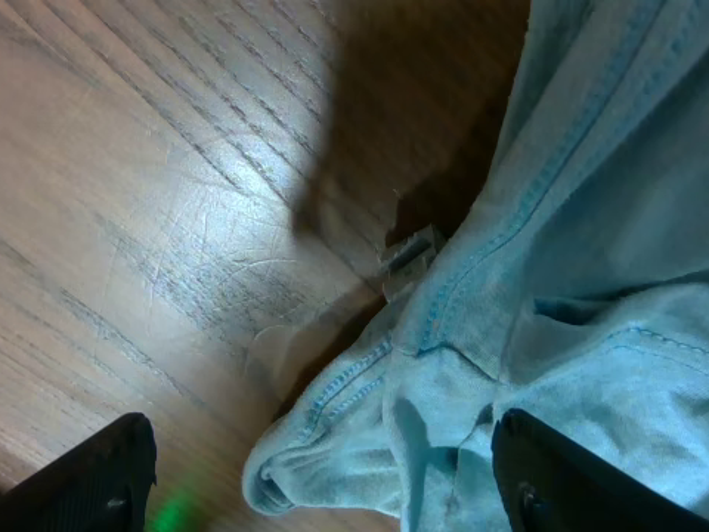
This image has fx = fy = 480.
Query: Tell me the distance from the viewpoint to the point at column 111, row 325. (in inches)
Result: 6.3 inches.
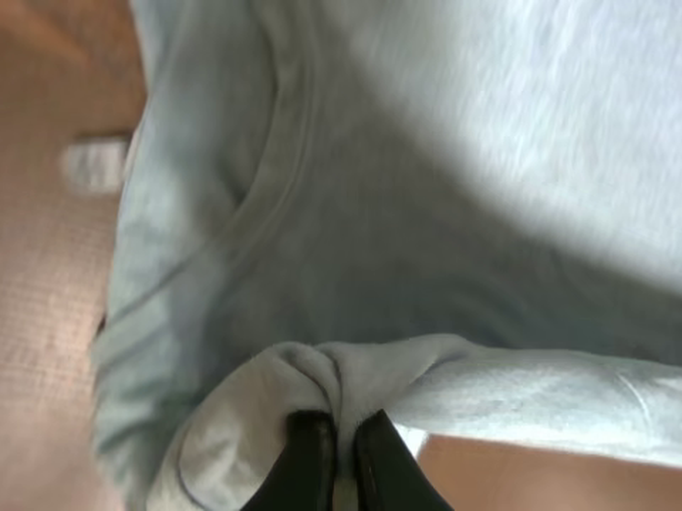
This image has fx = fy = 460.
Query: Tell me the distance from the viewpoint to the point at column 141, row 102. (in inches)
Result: 6.5 inches.
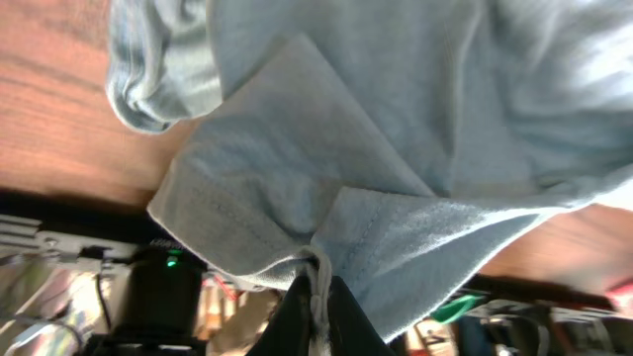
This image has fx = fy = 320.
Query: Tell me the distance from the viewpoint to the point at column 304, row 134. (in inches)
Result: 6.6 inches.
